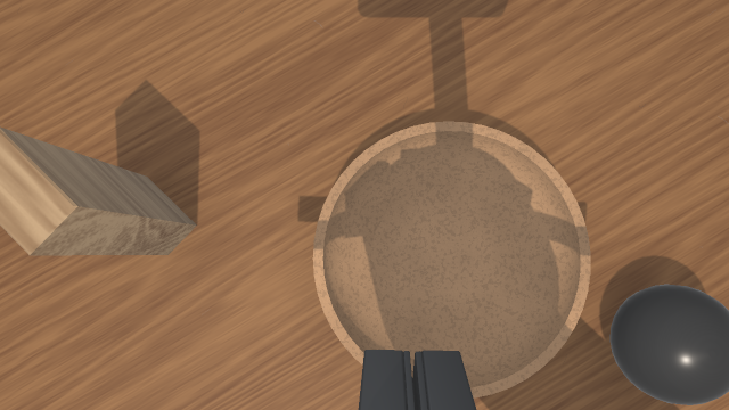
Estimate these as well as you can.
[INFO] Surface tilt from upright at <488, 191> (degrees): 56
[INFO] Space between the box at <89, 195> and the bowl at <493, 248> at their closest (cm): 7.1
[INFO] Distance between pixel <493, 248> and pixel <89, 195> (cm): 19.6
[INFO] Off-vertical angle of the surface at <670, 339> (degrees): 54
